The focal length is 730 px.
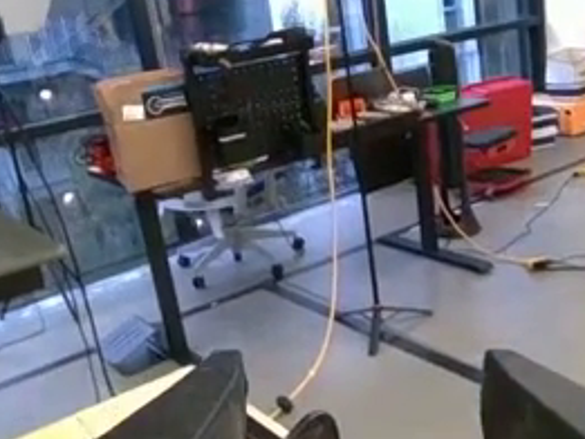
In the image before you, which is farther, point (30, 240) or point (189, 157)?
point (189, 157)

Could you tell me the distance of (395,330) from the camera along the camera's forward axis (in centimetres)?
288.5

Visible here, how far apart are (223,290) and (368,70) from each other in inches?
49.29

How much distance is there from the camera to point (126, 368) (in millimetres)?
2876

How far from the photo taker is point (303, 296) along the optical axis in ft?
10.96

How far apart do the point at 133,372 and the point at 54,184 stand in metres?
1.17

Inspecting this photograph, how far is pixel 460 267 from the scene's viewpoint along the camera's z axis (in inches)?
134.02

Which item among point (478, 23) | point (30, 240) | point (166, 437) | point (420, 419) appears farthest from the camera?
point (478, 23)

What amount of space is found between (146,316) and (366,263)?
42.55 inches

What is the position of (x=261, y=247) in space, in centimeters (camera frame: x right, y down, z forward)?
(-16.7, 15.4, 393.6)

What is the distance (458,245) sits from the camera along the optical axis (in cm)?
362.7

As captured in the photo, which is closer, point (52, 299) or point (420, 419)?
point (420, 419)

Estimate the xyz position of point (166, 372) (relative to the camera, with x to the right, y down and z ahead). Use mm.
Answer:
(-491, 604, 2832)

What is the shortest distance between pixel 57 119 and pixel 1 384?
1.32 meters

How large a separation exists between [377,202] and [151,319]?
170.9 centimetres

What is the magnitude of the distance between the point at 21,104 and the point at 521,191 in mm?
2818

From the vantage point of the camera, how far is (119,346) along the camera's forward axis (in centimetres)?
306.0

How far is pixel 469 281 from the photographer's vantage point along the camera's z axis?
3242 mm

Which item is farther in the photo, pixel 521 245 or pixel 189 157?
pixel 521 245

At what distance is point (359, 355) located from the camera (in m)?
2.74

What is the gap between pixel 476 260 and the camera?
337.8cm

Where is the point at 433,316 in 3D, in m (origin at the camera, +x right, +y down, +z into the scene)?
(0.579, 0.400, 2.948)

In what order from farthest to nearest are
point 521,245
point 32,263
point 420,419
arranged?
point 521,245 > point 420,419 > point 32,263
